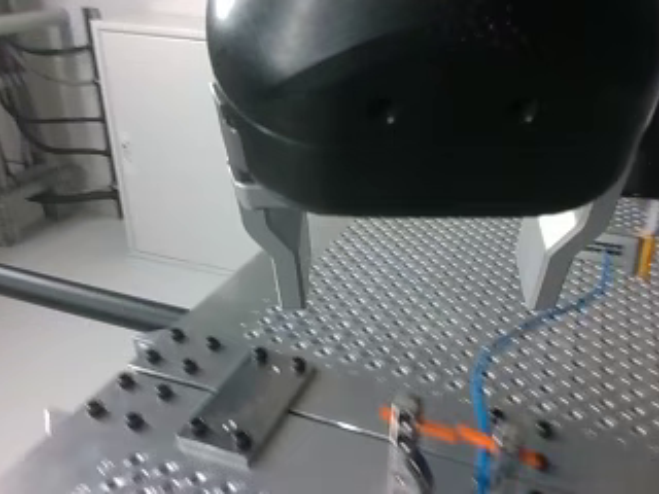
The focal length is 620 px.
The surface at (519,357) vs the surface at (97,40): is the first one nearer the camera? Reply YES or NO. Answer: YES
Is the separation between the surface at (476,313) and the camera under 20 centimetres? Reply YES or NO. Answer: NO
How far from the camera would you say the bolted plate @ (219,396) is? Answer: About 41.3 centimetres
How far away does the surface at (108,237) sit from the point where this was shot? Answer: About 217.6 centimetres
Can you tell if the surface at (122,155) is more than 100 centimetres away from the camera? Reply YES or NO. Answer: YES
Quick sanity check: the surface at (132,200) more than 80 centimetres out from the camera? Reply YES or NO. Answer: YES
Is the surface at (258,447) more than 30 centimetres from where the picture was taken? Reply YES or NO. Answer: YES
